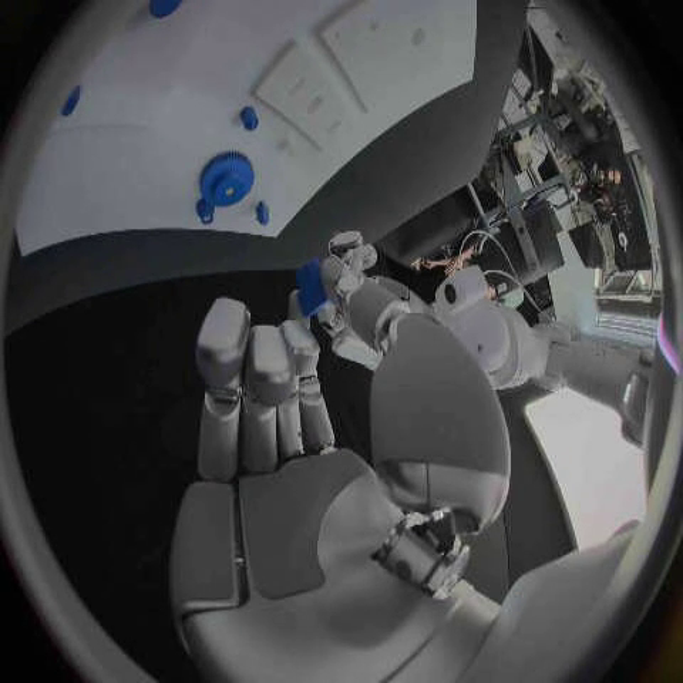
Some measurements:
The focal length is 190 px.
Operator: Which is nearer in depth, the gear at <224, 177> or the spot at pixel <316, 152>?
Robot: Looks like the gear at <224, 177>.
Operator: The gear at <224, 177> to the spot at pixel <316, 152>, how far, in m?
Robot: I get 0.118 metres.
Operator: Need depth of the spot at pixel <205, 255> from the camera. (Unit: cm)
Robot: Close to 26.7 centimetres.
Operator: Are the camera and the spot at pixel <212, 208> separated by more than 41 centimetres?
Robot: No.
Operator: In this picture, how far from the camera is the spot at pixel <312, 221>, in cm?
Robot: I'd say 36.3 centimetres.
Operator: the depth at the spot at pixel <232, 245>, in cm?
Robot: Maybe 29.0 centimetres.
